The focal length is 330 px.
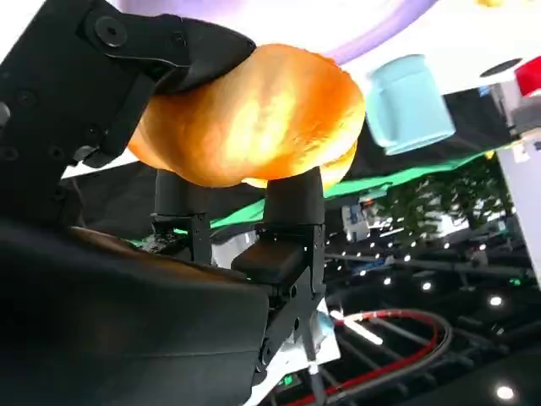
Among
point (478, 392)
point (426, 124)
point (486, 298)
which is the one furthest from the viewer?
point (486, 298)

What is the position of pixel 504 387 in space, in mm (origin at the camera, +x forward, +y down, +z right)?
(3078, 1709, 2189)

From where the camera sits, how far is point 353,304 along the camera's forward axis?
5.859 m

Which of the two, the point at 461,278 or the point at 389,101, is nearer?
the point at 389,101

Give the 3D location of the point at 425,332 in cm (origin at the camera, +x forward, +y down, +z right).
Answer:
(476.2, 184.0, 224.2)

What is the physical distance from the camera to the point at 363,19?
0.787ft

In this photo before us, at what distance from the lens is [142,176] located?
77.4 centimetres

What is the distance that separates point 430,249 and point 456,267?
0.479m

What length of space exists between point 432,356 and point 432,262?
1911mm

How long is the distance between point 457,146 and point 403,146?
0.614 meters

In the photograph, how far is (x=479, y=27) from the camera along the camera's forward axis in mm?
340

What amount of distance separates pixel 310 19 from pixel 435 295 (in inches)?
231.72

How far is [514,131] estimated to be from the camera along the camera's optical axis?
35.26 inches

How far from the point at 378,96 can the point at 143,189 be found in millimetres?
586

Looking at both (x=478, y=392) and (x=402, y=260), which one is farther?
(x=402, y=260)

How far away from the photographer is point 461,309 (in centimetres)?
474.1

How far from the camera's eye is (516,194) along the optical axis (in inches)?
90.78

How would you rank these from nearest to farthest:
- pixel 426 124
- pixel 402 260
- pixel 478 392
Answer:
pixel 426 124
pixel 478 392
pixel 402 260

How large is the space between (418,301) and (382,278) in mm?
675

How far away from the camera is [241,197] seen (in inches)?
32.53

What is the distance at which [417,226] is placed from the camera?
13.340ft

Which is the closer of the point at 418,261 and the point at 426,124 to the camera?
the point at 426,124

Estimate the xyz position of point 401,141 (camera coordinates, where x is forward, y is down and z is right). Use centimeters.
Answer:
(36.5, -7.1, 14.5)
